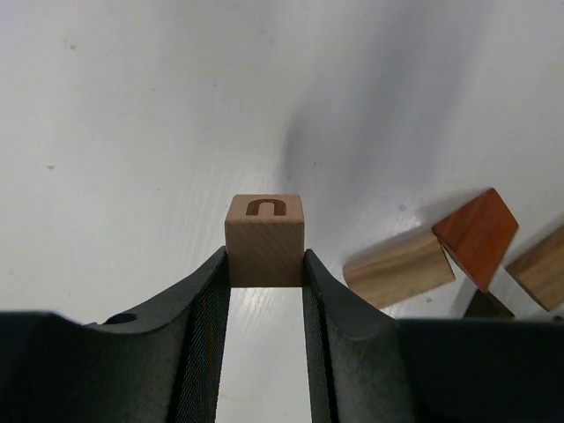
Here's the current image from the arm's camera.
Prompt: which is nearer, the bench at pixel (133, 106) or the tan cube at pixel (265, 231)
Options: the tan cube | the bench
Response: the tan cube

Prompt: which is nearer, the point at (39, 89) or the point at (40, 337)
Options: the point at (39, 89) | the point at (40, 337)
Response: the point at (40, 337)

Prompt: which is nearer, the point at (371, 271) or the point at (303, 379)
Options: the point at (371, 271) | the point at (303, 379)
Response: the point at (371, 271)

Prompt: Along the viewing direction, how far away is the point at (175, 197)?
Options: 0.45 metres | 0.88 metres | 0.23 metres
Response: 0.23 metres

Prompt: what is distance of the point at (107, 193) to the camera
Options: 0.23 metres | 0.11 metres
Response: 0.23 metres

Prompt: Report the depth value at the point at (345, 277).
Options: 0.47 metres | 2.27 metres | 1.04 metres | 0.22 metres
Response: 0.22 metres

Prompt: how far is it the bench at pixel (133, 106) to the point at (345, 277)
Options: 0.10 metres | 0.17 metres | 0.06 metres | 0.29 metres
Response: 0.17 metres

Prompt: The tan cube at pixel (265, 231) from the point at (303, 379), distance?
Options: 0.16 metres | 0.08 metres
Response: 0.16 metres

